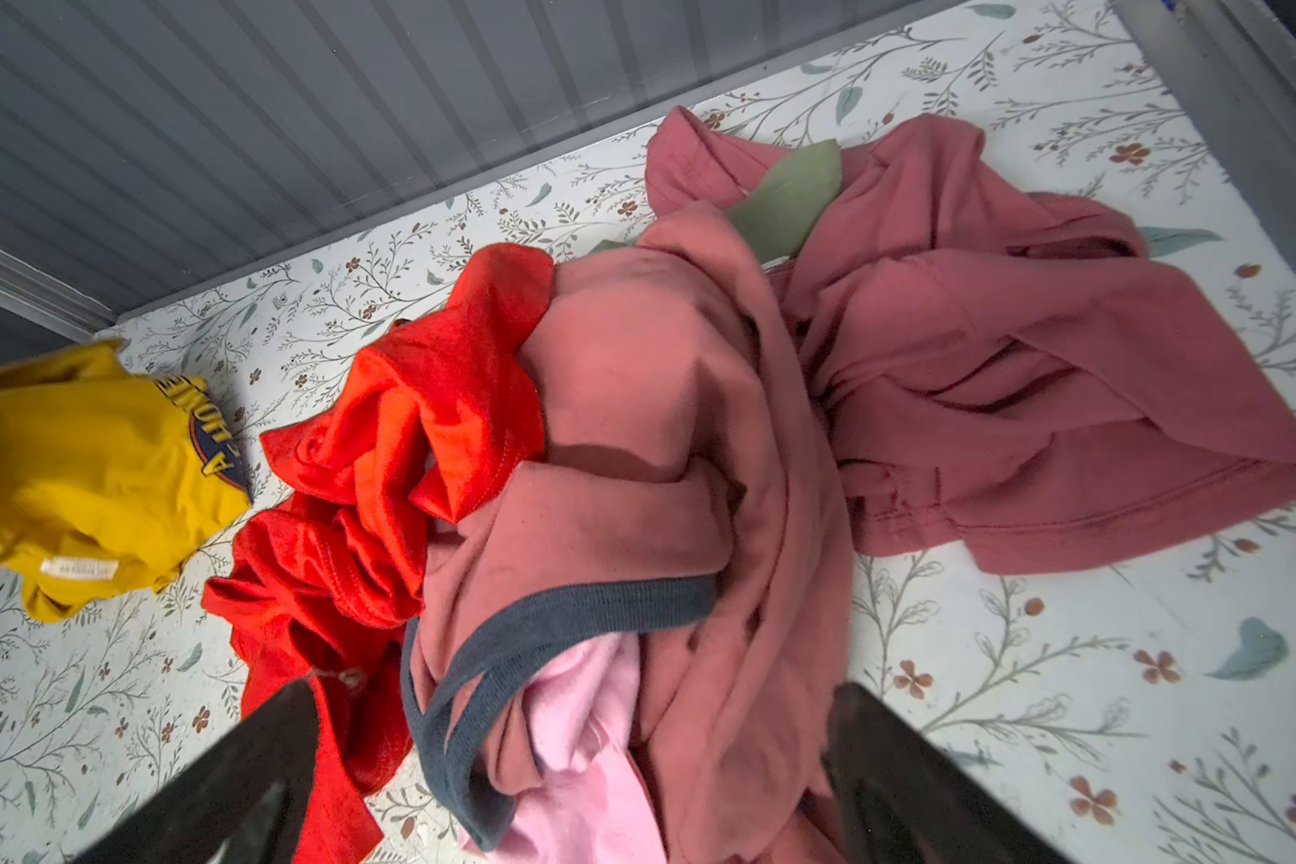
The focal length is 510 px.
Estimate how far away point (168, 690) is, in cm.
40.5
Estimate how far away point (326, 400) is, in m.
0.464
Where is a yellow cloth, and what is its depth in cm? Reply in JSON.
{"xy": [104, 483], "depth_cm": 40.9}
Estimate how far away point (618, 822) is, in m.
0.211
